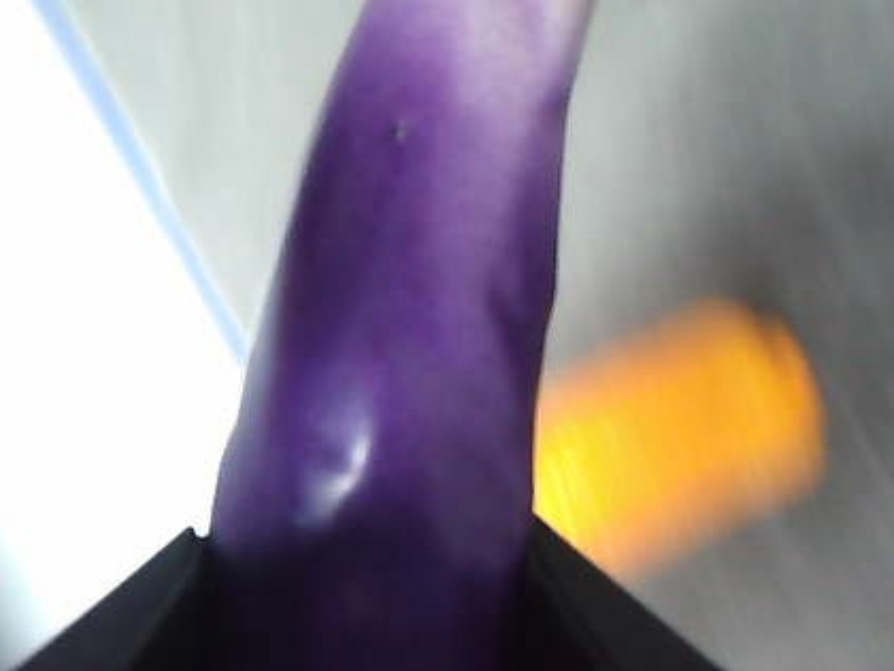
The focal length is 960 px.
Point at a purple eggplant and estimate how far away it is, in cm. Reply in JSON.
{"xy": [373, 499], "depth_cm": 9.1}
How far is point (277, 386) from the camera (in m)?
0.10
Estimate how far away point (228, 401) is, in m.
0.29
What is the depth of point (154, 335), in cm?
29.6
